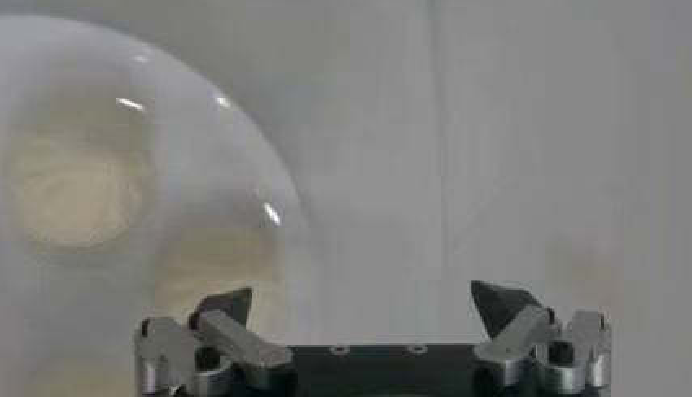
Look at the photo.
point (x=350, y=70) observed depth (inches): 18.7
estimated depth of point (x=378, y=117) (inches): 19.3
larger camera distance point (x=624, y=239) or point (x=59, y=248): point (x=624, y=239)
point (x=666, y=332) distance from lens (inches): 15.4
